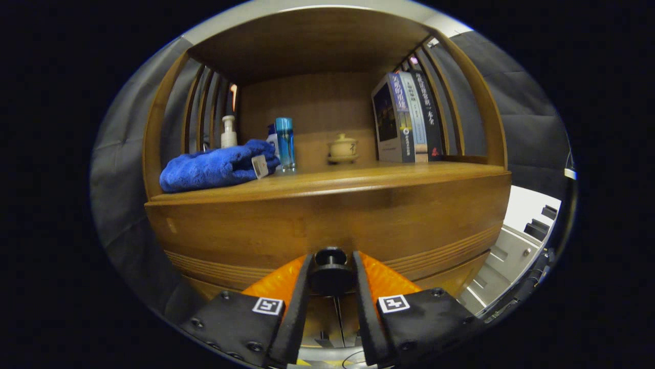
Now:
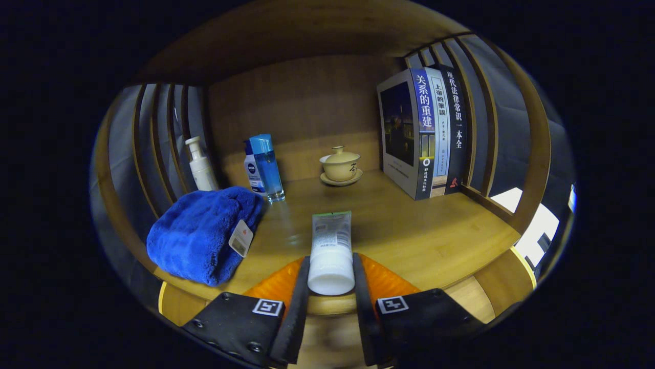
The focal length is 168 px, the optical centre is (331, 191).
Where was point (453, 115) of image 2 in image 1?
[423, 101]
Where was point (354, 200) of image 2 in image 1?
[353, 165]
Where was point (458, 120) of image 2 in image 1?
[427, 104]
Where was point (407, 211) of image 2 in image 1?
[395, 164]
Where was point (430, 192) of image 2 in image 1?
[415, 157]
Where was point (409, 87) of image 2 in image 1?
[388, 85]
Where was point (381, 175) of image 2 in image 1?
[378, 161]
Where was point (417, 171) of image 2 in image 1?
[400, 139]
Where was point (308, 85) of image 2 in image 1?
[320, 94]
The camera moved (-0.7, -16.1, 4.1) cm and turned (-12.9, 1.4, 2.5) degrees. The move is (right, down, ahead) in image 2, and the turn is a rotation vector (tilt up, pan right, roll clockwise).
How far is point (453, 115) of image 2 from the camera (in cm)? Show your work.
Same point in image 1: (423, 101)
Lens distortion: too large to triangulate
Depth: about 18.6 cm
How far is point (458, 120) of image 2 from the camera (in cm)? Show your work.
Same point in image 1: (427, 104)
Lens distortion: too large to triangulate
Depth: about 18.9 cm
